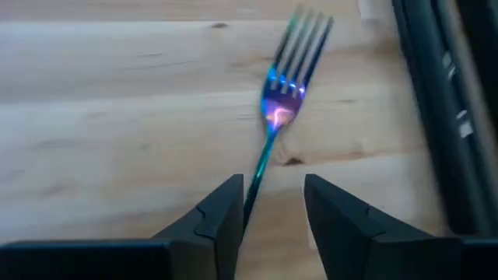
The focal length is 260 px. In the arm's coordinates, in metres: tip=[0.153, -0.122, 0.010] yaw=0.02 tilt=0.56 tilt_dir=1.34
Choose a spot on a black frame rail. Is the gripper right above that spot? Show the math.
Black frame rail: at (436, 92)
Where the gripper would land: (265, 185)
Gap right in the picture ≈ 0.111 m
Gap up in the picture ≈ 0.058 m
Picture right, in the arm's axes = (cos(yaw), sin(yaw)) = (cos(0.02), sin(0.02)) = (1.000, 0.020)
Picture up, in the arm's axes = (-sin(yaw), cos(yaw)) = (-0.020, 1.000)
Move = gap right × picture right + gap up × picture up = 0.111 × (1.000, 0.020) + 0.058 × (-0.020, 1.000) = (0.110, 0.060) m
Target = tip + move = (0.153, -0.122) + (0.110, 0.060) = (0.263, -0.062) m
Distance to move = √(0.110² + 0.060²) = 0.125 m
Lined up (within 0.02 m)? 0.125 ≥ 0.02, so no
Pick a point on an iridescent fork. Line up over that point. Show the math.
Iridescent fork: at (281, 101)
Where the gripper would land: (265, 185)
Gap right in the picture ≈ 0.010 m
Gap up in the picture ≈ 0.047 m
Picture right, in the arm's axes = (cos(yaw), sin(yaw)) = (cos(0.02), sin(0.02)) = (1.000, 0.020)
Picture up, in the arm's axes = (-sin(yaw), cos(yaw)) = (-0.020, 1.000)
Move = gap right × picture right + gap up × picture up = 0.010 × (1.000, 0.020) + 0.047 × (-0.020, 1.000) = (0.009, 0.047) m
Target = tip + move = (0.153, -0.122) + (0.009, 0.047) = (0.162, -0.075) m
Distance to move = √(0.009² + 0.047²) = 0.048 m
Lined up to begin with (within 0.02 m)? 0.048 ≥ 0.02, so no
